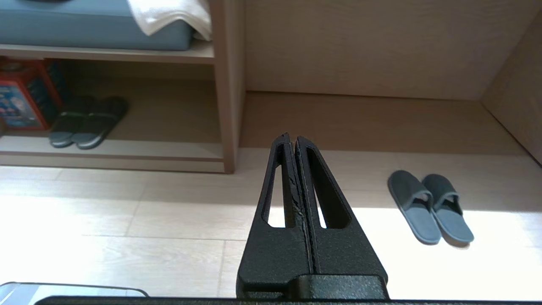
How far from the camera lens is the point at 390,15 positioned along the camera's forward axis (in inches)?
43.14

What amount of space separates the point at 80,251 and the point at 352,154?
932 mm

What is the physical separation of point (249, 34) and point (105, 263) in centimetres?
96.5

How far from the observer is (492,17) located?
1091mm

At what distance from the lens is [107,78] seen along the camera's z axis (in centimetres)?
122.8

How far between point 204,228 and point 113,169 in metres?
0.417

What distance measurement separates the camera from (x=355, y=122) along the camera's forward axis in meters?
1.194

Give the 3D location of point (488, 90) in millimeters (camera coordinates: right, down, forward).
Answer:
(1029, -292, 1291)

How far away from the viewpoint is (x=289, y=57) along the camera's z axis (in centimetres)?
121.7

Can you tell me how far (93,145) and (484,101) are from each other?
5.569 feet

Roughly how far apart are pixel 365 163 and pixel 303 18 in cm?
62.7

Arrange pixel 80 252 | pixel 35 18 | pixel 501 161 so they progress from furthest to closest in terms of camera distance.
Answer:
pixel 501 161, pixel 80 252, pixel 35 18

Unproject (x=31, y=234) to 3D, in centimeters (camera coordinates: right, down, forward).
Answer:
(-68.9, 23.6, 77.2)

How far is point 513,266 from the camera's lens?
76.6 cm

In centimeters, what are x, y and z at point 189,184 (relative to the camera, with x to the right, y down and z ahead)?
(-28.1, 11.1, 92.4)

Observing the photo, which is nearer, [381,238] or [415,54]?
[381,238]

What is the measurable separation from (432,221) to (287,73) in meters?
0.834

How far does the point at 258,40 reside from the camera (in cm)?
116.9

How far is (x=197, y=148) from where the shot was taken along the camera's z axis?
943mm

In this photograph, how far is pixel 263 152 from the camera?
104.0 centimetres

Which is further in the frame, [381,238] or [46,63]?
[46,63]

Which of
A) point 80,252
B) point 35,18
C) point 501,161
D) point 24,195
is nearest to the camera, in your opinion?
point 35,18
